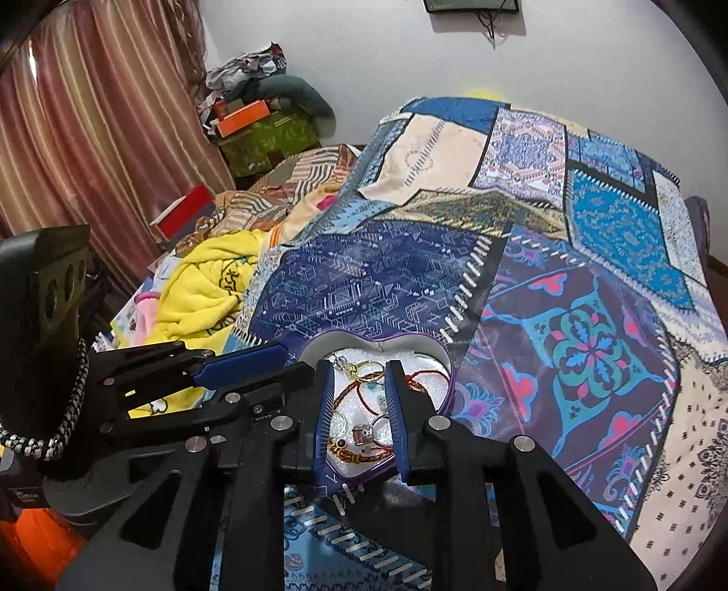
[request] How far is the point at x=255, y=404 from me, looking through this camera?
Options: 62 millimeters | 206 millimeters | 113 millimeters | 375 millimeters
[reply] 113 millimeters
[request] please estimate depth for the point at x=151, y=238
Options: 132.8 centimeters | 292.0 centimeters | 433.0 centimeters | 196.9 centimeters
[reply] 132.8 centimeters
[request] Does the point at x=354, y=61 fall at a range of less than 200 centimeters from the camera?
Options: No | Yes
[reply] Yes
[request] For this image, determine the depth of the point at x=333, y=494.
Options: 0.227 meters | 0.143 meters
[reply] 0.143 meters
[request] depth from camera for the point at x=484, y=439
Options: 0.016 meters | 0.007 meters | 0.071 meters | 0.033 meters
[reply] 0.071 meters
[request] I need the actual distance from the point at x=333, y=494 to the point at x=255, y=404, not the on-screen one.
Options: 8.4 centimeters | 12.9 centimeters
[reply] 8.4 centimeters
